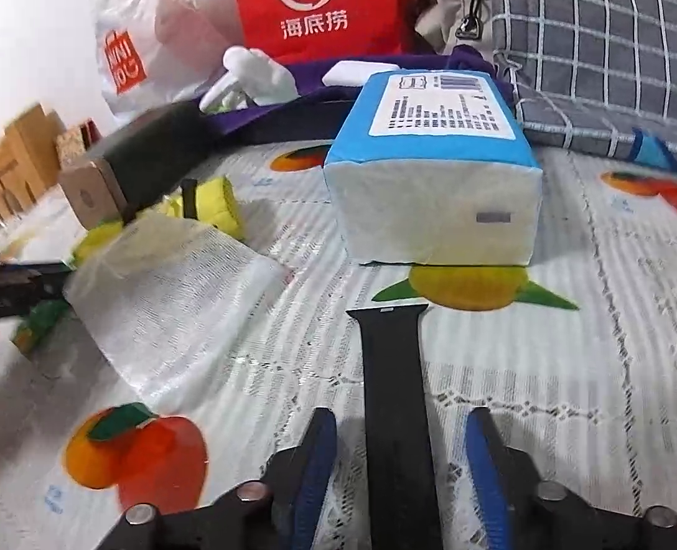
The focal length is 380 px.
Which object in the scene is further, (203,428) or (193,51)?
(193,51)

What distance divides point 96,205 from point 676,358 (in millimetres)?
386

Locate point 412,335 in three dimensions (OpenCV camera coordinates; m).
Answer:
(0.029, 0.024, 0.147)

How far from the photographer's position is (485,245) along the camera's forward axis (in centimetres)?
16.3

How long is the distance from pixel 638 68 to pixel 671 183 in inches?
7.44

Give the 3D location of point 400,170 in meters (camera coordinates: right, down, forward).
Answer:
(0.023, -0.042, 0.146)

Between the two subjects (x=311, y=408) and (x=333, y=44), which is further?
(x=333, y=44)

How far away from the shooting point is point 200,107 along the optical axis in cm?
36.9

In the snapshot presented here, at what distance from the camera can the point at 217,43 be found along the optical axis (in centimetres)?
48.5

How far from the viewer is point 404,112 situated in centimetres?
17.7

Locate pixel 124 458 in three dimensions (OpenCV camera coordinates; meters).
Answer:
(-0.092, 0.070, 0.128)

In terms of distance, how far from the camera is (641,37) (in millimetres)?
264

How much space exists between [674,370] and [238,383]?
179 mm

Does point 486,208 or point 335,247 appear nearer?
point 486,208

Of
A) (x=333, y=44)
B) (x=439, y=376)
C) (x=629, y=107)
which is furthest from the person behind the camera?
(x=333, y=44)

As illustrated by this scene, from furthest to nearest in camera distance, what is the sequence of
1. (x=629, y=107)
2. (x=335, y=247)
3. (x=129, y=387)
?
(x=629, y=107)
(x=335, y=247)
(x=129, y=387)

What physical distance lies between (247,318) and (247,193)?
128 millimetres

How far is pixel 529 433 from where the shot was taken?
10.6cm

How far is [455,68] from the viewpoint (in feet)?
1.162

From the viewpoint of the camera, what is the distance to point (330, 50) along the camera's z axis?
458 mm

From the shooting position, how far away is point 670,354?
112 mm

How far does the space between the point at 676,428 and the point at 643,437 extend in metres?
0.017

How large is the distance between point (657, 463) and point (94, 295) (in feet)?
0.830
